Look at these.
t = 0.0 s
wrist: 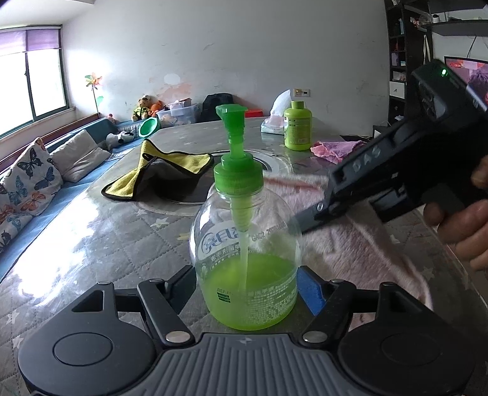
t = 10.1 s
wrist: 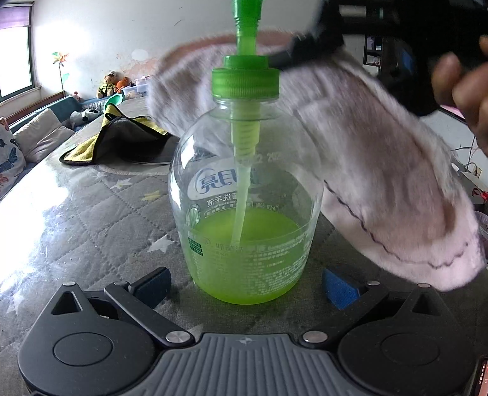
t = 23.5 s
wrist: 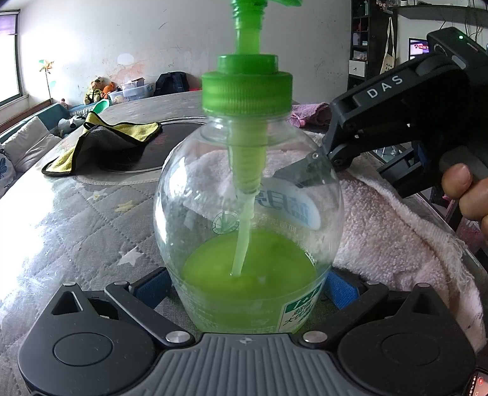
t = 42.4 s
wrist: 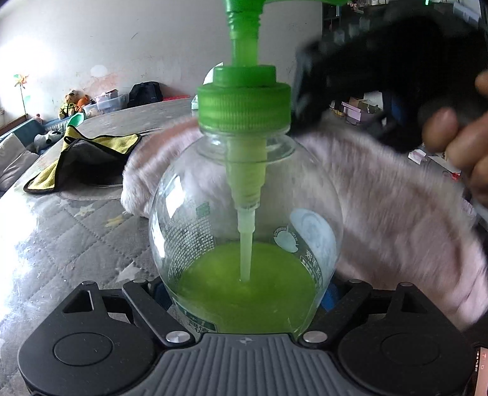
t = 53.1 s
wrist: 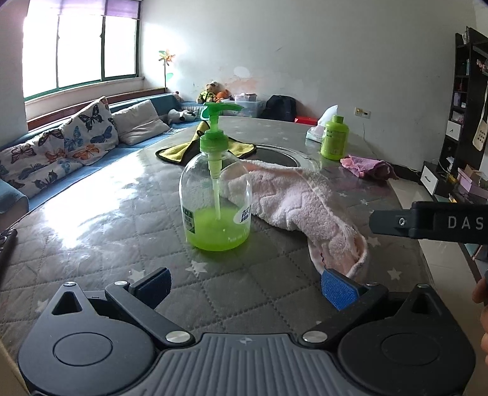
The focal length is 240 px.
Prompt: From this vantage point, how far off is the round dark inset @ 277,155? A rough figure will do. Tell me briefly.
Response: 24 inches.

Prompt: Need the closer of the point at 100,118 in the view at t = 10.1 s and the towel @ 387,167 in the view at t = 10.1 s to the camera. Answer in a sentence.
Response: That would be the towel @ 387,167 in the view at t = 10.1 s.

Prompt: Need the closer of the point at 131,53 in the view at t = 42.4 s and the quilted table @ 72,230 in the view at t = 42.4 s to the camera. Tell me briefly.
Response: The quilted table @ 72,230 in the view at t = 42.4 s.

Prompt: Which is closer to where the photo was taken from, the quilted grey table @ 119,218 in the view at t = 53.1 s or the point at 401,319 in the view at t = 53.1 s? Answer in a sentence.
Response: It's the point at 401,319 in the view at t = 53.1 s.

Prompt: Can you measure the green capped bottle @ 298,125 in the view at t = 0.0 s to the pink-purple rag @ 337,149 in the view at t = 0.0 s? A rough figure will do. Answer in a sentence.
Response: I get 4 inches.

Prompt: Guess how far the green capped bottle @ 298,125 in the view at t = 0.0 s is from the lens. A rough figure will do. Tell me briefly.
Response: Approximately 20 inches.

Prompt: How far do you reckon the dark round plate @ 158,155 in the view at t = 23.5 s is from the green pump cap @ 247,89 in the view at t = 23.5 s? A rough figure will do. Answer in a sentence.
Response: My estimate is 12 inches.

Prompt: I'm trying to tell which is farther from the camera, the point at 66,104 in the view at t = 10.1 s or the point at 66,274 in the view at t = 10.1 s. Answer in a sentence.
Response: That's the point at 66,104 in the view at t = 10.1 s.

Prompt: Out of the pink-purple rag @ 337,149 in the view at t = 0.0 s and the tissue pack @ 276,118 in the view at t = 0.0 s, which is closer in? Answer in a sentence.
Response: That would be the pink-purple rag.

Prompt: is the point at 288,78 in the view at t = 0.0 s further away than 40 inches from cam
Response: Yes

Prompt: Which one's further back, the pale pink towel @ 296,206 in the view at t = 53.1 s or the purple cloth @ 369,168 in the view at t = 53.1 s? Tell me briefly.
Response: The purple cloth, by depth.

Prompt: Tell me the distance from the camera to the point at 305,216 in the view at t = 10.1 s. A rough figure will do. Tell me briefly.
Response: Estimated at 4 inches.

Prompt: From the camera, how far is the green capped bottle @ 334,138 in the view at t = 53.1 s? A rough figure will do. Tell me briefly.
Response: Close to 22 inches.

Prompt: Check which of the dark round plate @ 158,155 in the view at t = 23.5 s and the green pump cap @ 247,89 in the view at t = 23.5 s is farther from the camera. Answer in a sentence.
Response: The more distant is the dark round plate.

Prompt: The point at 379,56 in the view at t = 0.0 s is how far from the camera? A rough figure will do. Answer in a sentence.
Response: It's 78 inches away.

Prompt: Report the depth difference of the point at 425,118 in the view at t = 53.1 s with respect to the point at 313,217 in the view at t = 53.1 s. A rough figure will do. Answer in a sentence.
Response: The point at 425,118 in the view at t = 53.1 s is farther by 66 inches.

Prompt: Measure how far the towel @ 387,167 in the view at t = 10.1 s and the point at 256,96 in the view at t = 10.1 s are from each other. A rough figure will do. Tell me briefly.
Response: Somewhere around 3 inches.

